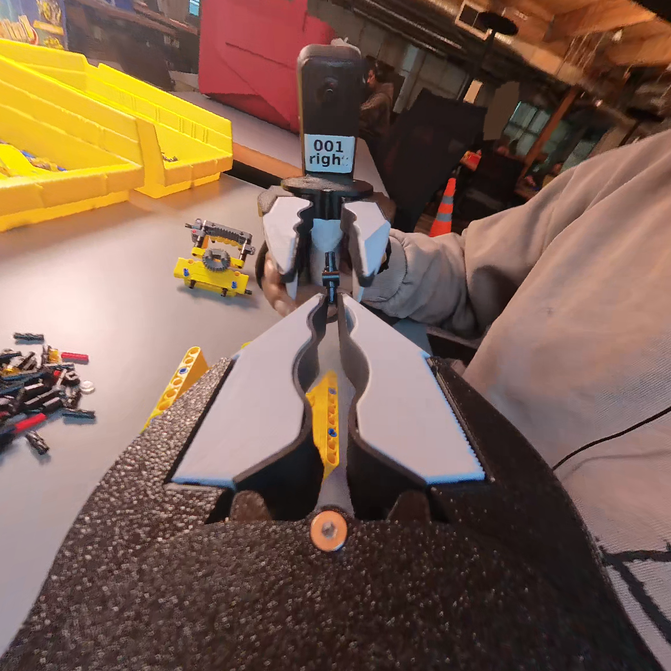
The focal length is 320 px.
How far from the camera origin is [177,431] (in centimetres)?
7.4

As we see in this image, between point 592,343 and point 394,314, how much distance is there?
227 mm

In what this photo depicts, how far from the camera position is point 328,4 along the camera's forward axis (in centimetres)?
485.7

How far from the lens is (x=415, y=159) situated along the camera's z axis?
1153mm

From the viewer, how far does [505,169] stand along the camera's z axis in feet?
10.111

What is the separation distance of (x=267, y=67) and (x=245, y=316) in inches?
34.19

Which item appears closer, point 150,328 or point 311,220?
point 311,220

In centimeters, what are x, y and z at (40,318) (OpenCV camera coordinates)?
(-22.9, -1.4, 24.9)

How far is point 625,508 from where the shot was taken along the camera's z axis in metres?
0.164

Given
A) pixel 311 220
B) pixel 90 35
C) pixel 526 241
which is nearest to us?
pixel 311 220

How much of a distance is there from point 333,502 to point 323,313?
0.510 feet

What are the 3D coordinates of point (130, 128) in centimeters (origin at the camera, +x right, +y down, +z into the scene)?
(-25.0, -25.4, 38.5)

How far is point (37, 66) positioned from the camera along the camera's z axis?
0.490 metres

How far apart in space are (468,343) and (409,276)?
21.4 cm

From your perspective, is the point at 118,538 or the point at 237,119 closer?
the point at 118,538

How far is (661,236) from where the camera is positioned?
0.213 meters

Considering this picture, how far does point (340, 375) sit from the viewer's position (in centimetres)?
31.6

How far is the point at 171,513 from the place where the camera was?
0.193 feet

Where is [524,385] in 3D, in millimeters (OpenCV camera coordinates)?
(144, 37, 240)

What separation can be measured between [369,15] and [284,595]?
7.052 m

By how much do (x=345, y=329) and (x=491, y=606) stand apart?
0.091 meters

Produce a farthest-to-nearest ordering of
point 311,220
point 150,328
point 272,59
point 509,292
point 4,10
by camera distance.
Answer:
1. point 272,59
2. point 4,10
3. point 509,292
4. point 150,328
5. point 311,220

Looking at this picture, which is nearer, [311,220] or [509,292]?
[311,220]
